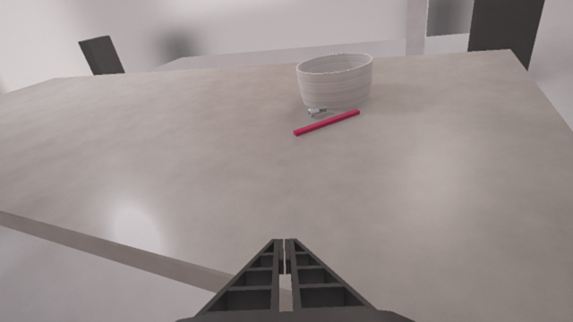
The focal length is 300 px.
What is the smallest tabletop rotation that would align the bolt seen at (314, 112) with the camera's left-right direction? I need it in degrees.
20
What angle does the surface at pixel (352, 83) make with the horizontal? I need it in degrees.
87
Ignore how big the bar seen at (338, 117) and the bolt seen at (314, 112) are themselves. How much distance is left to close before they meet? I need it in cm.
3
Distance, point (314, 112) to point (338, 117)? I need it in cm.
4
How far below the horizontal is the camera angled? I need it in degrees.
30
